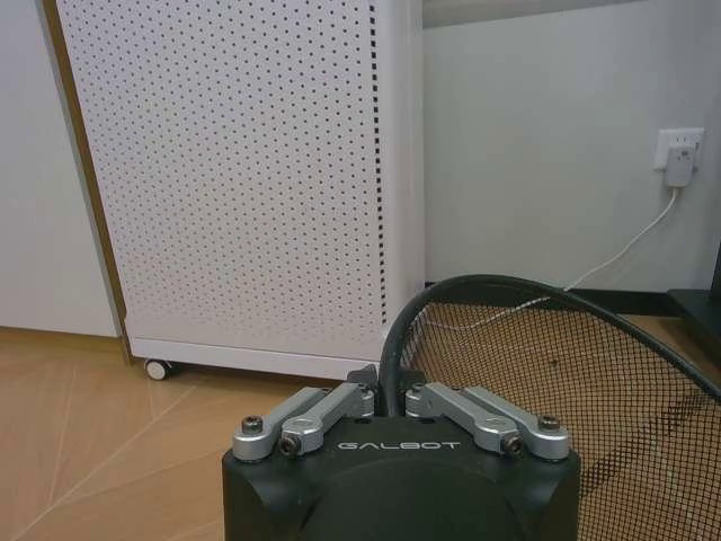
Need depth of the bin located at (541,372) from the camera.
About 86.1 cm
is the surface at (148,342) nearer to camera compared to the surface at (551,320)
Yes
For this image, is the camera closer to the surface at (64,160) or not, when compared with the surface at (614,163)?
Yes
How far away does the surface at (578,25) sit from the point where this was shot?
About 94.2 cm
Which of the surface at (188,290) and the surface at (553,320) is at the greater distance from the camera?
The surface at (553,320)
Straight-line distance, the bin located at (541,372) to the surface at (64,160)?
About 99.6 cm
